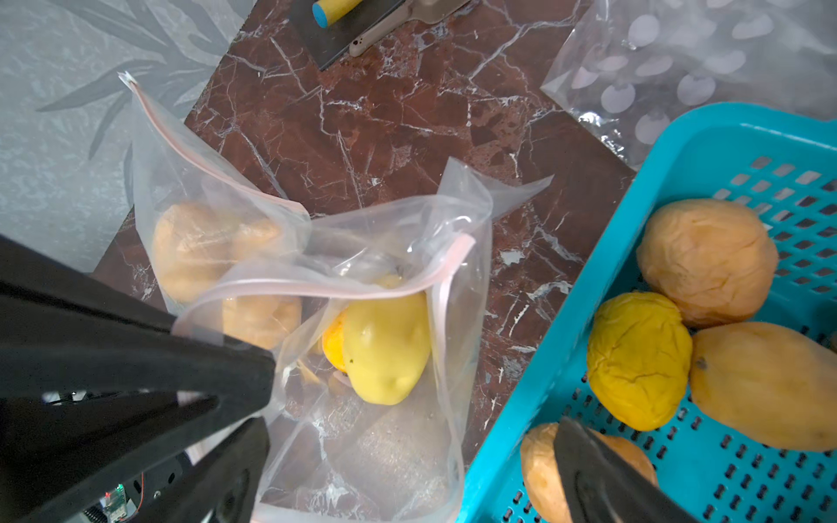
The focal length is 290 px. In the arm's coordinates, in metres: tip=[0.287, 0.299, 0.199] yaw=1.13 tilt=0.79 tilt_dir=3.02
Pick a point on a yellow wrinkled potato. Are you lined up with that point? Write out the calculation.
Yellow wrinkled potato: pixel (190, 242)
Spot straight below the gripper: (472, 381)
Error right in the picture: about -0.228 m
Error up in the picture: about 0.109 m
Picture right, in the arm's axes = (cos(yaw), sin(yaw)) = (cos(1.13), sin(1.13)) = (0.427, 0.904)
Picture up, in the arm's axes = (-sin(yaw), cos(yaw)) = (-0.904, 0.427)
Move = error right * picture right + error up * picture up = -0.228 * (0.427, 0.904) + 0.109 * (-0.904, 0.427) = (-0.196, -0.160) m
Target = tip + move = (0.287, 0.299) + (-0.196, -0.160) = (0.091, 0.139) m
Distance to move = sqrt((-0.196)^2 + (-0.160)^2) = 0.253 m
Lined up (within 0.02 m)? 0.253 >= 0.02, so no
